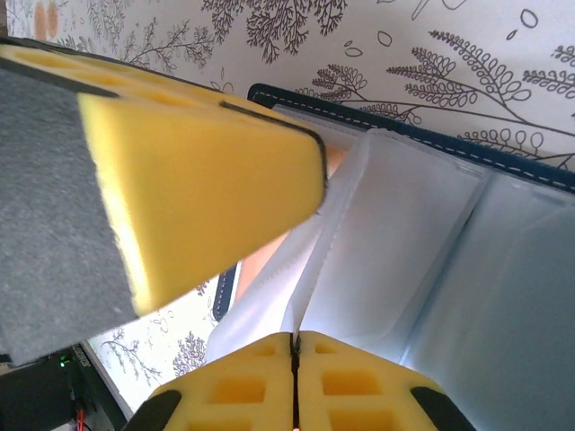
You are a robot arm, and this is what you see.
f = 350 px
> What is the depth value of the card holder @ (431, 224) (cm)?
9.3cm or so.
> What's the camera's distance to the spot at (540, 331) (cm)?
Its depth is about 7.9cm.
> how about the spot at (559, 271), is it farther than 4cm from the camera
yes
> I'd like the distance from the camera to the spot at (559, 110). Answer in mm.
The depth is 73mm.
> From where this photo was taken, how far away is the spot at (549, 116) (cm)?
About 7.5cm from the camera.
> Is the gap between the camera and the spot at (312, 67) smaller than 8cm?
no
